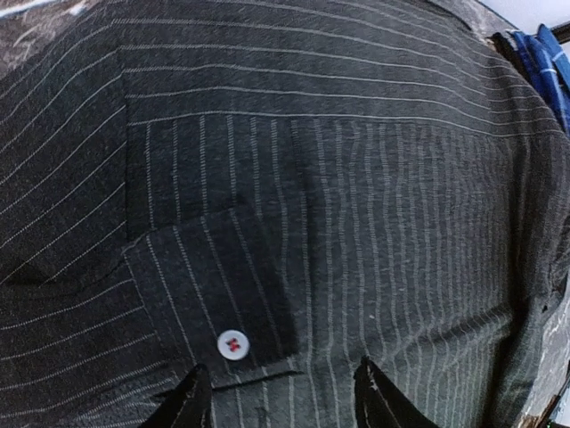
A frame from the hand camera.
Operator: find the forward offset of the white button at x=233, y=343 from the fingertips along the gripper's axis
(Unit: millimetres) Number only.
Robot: 34
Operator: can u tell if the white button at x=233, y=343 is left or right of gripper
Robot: left
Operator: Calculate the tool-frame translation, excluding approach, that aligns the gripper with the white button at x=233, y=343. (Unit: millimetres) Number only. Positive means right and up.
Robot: [-23, -21]
